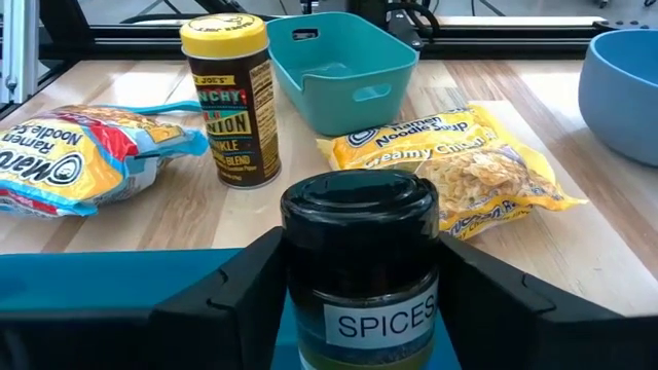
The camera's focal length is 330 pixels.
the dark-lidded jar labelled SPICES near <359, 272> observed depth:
0.08 metres
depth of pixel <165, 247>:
0.21 metres
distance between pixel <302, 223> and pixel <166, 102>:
0.32 metres
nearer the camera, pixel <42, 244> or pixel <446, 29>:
pixel <42, 244>
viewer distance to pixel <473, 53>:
0.42 metres
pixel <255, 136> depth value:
0.22 metres
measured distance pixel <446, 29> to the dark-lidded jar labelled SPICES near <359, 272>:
0.46 metres
